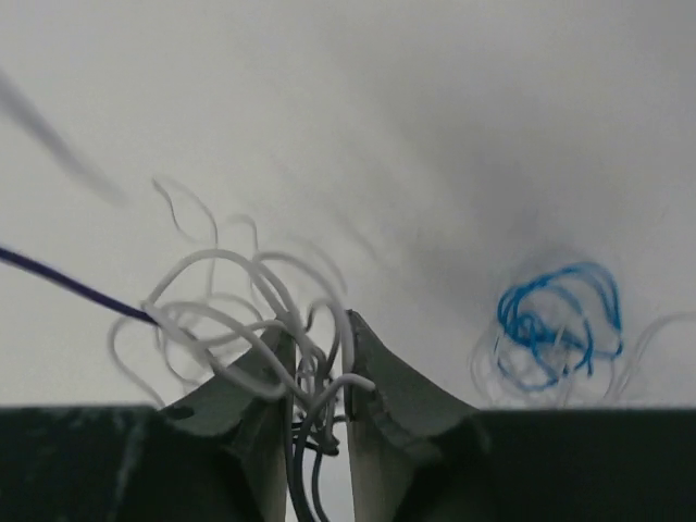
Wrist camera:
Depth estimate for pixel (92,369), please. Answer in mm.

~287 mm

How far is pixel (52,36) from me, looking through this camera? Answer in mm.

~282 mm

How far does the camera sit from pixel (257,255)? Answer in mm.

~257 mm

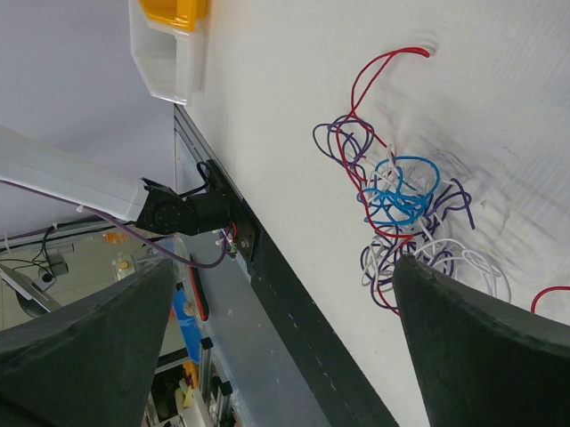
Depth estimate for pixel (231,328), please. Answer in mm.

~775 mm

How far is pixel (0,160) from me, looking through this camera? Answer in mm.

~424 mm

How far does the camera sit from pixel (456,364)? Answer in mm.

~95 mm

